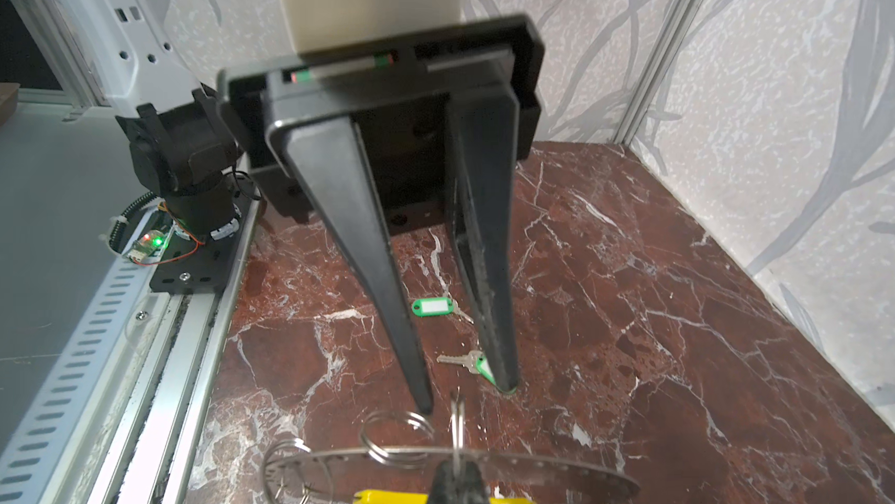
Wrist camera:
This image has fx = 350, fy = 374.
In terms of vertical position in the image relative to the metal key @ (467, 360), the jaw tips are further down.
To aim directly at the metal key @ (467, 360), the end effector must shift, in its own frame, down.
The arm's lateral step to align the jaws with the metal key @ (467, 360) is 2 cm right.
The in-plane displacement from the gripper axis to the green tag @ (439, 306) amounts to 1 cm left and 13 cm down.
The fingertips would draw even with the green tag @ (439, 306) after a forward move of 29 cm.
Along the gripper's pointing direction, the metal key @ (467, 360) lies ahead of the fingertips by 24 cm.
